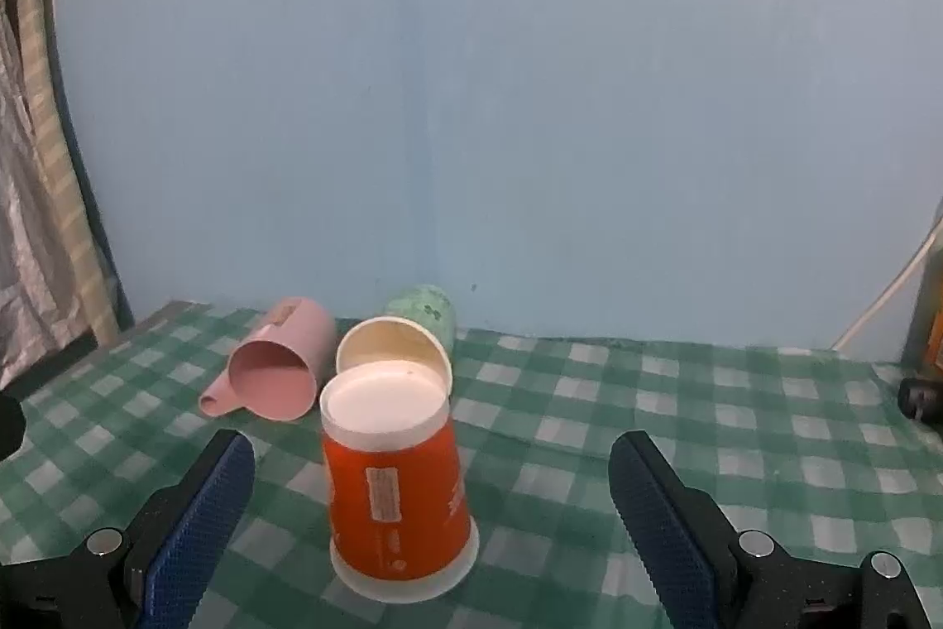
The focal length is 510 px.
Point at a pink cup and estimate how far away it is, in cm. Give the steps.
Position in the image: (271, 373)
Edges: (250, 410), (322, 307)
Apparent size = √((322 - 250)² + (410 - 307)²) = 126 px
Physical size ≈ 10.7 cm
Depth = focal length × physical size / apparent size = 510 × 10.7 / 126 = 43.3 cm
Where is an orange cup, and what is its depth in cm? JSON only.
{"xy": [404, 541], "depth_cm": 22.6}
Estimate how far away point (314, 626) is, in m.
0.221
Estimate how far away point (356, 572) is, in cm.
25.1
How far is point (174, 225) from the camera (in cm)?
59.3
